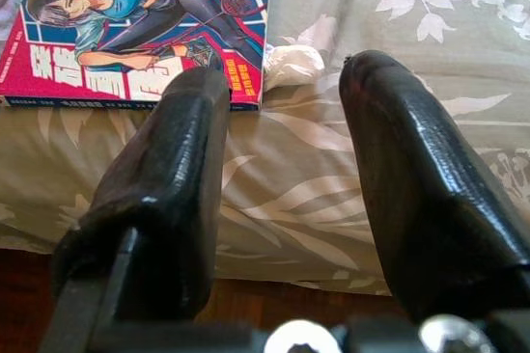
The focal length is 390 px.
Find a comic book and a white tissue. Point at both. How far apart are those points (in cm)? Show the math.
Comic book: at (105, 30), depth ≈ 31.3 cm
White tissue: at (296, 64), depth ≈ 28.1 cm
Offset in the image plane ≈ 15.7 cm
Depth offset = 31.3 - 28.1 = 3.2 cm
Distance = √(offset in the image plane² + depth offset²) = √(15.7² + 3.2²) = 16.0 cm
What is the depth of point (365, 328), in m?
0.051
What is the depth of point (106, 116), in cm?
29.2
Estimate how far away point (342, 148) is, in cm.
28.6
